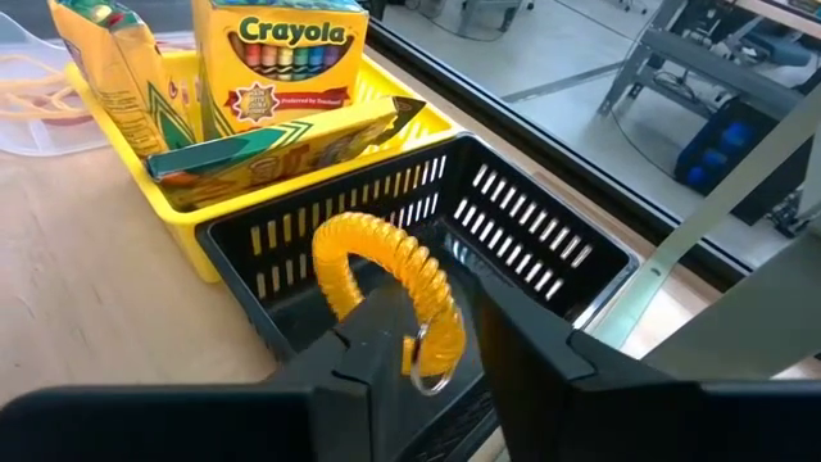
Prompt: Is the black basket located at (513, 244) at a distance of less than 10 inches from the tips of the gripper fingers? Return a boolean.
Response: True

